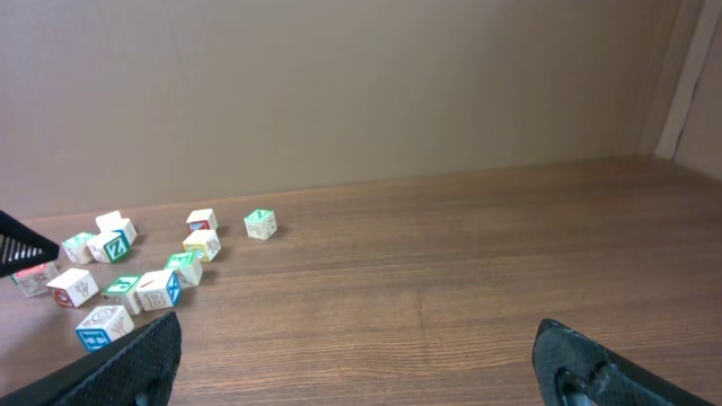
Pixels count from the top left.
> State which side of the image the pale cube @ [106, 325] should be moved toward to align with the gripper.
right
> Which direction should the gripper move sideways to give the green-faced cube @ [119, 294] a wide berth?
right
> Does the gripper overshoot the pale cube @ [106, 325] with its fingertips when it advances 300 mm in its pointing direction? Write 1 for yes and 0 for no.
1
